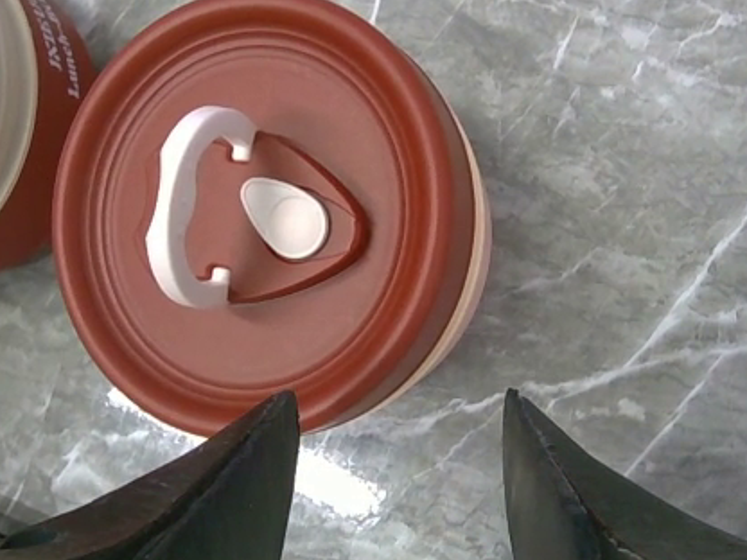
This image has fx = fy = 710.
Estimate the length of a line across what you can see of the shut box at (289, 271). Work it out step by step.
Real size ≈ 11.4 cm
Opposite edges: (162, 16), (361, 414)
Size in the image = sqrt((361 - 162)^2 + (414 - 16)^2) = 445 px
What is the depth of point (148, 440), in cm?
25.7
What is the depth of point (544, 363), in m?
0.227
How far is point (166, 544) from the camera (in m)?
0.076
